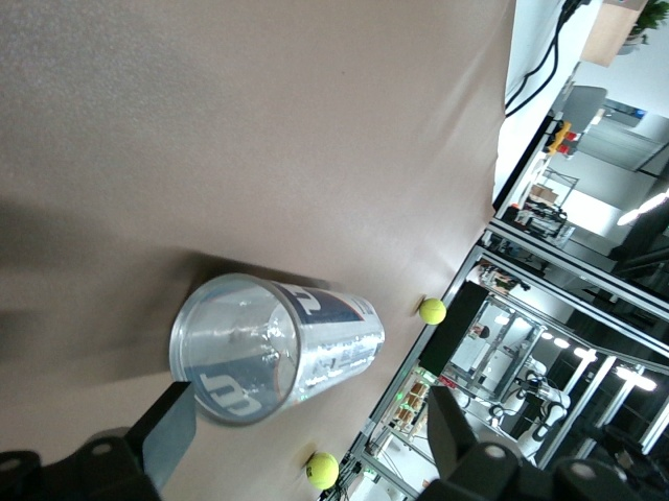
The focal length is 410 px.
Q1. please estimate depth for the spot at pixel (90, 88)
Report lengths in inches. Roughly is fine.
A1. 5 in

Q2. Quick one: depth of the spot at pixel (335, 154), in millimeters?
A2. 273 mm

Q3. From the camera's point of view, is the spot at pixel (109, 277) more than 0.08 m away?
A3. yes

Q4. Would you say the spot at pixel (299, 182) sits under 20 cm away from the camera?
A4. no

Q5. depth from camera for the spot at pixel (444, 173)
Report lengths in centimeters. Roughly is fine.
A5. 56 cm

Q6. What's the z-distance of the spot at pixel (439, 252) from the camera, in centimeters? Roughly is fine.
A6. 88 cm

